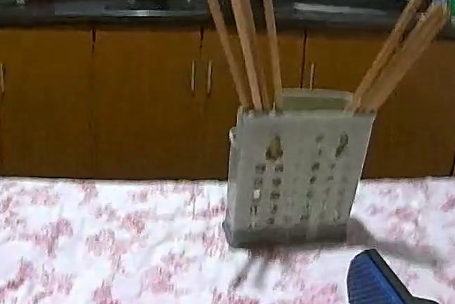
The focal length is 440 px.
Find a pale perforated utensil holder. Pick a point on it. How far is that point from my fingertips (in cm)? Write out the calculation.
Where the fingertips would meet: at (166, 245), depth ~ 13.1 cm
Pale perforated utensil holder: at (300, 159), depth ~ 39.6 cm
Forward = object depth - fingertip depth = 39.6 - 13.1 = 26.5 cm
Right of the fingertips ~ 12.5 cm
Down from the fingertips ~ -0.9 cm
Straight-line distance = sqrt(forward**2 + right**2 + down**2) = sqrt(26.5**2 + 12.5**2 + (-0.9)**2) = 29.3 cm
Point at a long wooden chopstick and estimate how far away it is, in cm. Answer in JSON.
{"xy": [245, 21], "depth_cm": 31.8}
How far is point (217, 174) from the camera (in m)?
1.713
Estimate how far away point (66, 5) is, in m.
1.789
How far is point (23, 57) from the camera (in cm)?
155.1
